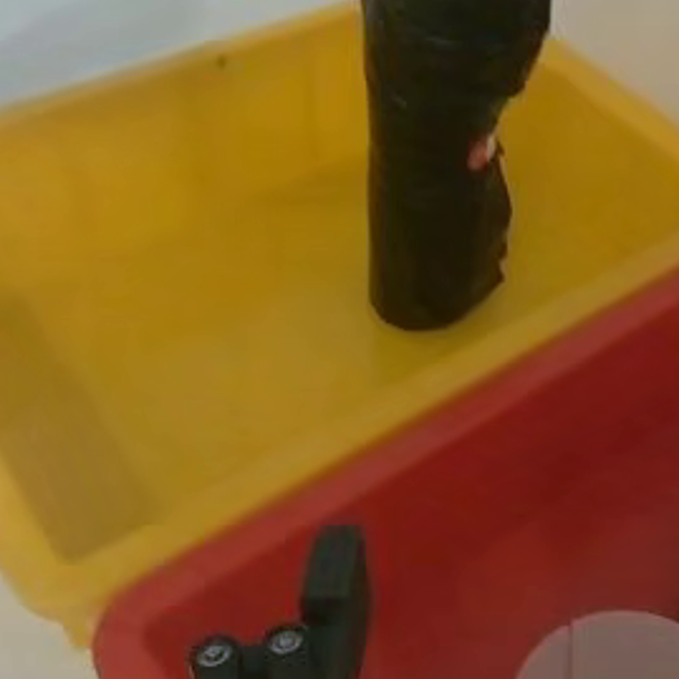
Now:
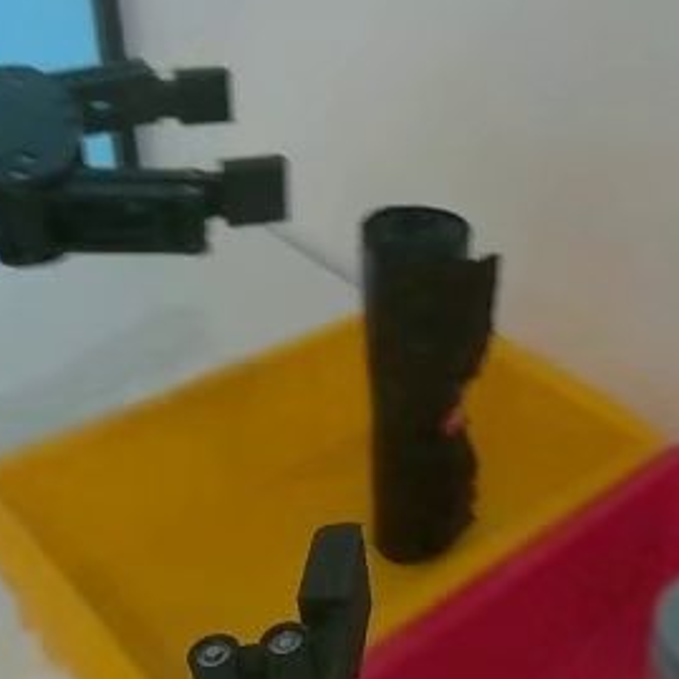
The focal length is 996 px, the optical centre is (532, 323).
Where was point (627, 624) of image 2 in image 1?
out of view
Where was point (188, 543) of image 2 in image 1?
[132, 282]
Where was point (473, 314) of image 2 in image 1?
out of view
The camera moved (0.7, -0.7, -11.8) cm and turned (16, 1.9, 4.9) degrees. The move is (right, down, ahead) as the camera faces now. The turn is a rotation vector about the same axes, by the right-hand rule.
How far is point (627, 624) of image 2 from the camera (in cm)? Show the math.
Match in image 1: out of view, so can't triangulate
Depth by eye: about 42.6 cm
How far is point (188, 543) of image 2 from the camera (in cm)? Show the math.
Match in image 1: (132, 282)
Lens distortion: small
With the camera's turn undone = (132, 282) rotated by (-16, -1.9, -4.9) degrees = (89, 604)
Disparity in x = 89 - 188 = -99 px
Pixels from centre = 89 - 532 = -443 px
Depth = (focal length * move right - pixels from centre * move ahead) / disparity = (996 * 0.7 - (-443) * (-11.8)) / (-99) = (697.2 - 5227.4) / (-99) = -4530.2 / (-99) = 45.8 cm
